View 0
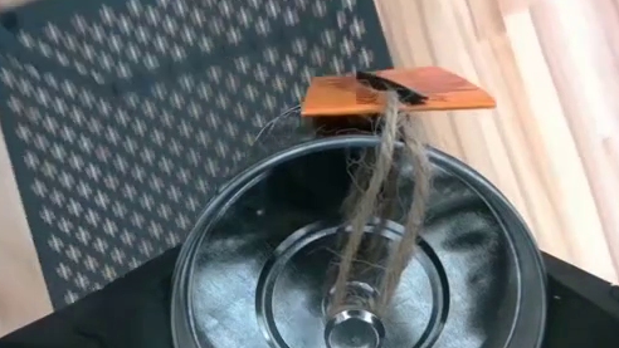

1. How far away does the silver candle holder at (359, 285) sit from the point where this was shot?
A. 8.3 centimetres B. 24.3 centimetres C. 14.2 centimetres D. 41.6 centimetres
A.
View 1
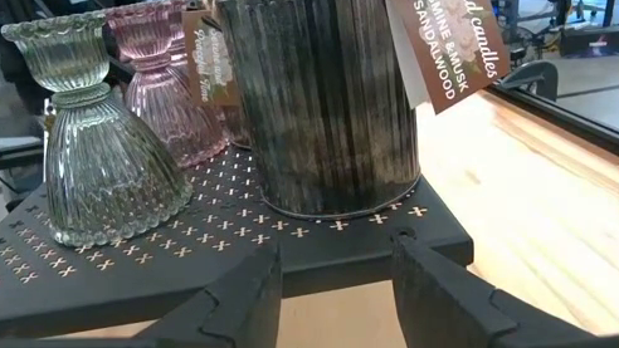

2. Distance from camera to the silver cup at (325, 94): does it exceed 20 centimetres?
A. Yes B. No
B.
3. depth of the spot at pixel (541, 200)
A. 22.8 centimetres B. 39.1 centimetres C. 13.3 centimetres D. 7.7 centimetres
B.
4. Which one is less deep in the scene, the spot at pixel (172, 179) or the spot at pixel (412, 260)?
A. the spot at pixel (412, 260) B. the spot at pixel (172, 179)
A.
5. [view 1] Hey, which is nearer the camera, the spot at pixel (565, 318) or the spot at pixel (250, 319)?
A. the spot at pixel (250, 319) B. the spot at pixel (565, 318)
A.
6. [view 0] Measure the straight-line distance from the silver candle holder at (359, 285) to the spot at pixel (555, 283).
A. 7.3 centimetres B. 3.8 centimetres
B.
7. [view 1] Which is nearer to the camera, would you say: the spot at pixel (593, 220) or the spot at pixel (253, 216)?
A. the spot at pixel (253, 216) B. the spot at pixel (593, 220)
A.
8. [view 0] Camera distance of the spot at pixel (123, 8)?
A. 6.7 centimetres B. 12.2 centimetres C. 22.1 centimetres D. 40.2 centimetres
C.
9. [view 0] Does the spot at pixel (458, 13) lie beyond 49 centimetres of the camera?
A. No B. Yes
A.
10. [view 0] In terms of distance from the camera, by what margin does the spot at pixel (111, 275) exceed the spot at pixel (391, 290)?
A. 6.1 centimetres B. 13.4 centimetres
B.
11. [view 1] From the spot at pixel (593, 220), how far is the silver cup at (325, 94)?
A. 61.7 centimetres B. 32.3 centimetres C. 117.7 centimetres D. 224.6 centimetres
B.
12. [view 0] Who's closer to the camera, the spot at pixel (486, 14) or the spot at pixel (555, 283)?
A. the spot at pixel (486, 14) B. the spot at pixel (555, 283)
B.
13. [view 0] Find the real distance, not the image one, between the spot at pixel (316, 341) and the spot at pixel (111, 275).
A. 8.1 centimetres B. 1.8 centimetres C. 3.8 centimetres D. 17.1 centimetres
D.
